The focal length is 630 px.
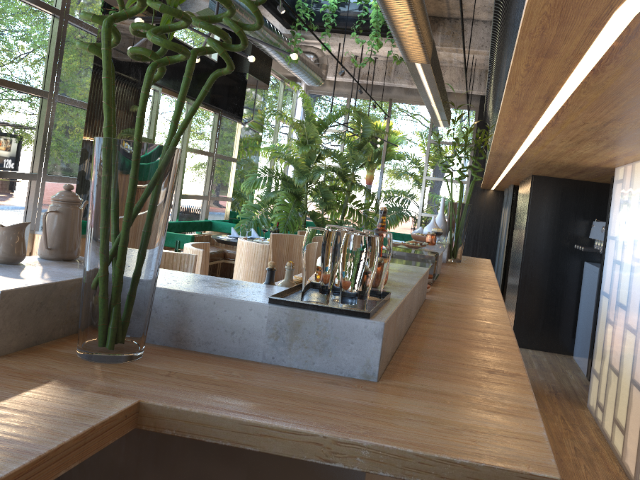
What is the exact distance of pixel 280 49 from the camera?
5.38 metres

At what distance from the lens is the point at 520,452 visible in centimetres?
124

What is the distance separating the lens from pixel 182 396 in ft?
4.49

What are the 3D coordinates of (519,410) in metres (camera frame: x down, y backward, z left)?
(0.41, -1.50, -0.48)

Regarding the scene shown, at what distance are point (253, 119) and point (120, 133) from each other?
155 inches

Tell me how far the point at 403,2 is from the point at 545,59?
0.76 m

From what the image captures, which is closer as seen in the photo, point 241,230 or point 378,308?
point 378,308

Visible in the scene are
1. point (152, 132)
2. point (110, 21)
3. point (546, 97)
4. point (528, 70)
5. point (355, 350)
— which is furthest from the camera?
point (152, 132)

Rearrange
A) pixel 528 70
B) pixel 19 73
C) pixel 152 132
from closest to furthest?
pixel 528 70 < pixel 19 73 < pixel 152 132

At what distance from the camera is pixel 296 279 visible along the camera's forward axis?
121 inches

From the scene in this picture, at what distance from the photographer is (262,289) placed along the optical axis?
1892 millimetres

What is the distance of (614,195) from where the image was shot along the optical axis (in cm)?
502

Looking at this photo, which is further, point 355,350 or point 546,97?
point 546,97

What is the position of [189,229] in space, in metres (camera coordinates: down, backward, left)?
(-0.16, -9.53, 1.91)

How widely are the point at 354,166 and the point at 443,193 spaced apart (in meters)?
3.87

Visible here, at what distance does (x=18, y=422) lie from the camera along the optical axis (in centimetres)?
117

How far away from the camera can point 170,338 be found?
175cm

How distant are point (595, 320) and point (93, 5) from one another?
230 inches

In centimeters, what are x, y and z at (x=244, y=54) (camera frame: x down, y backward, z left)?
(-169, -571, 69)

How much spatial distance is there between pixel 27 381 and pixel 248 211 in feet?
28.8

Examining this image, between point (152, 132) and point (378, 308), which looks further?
point (152, 132)

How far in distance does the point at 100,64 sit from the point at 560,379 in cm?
551

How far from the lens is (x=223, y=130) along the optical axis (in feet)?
33.7
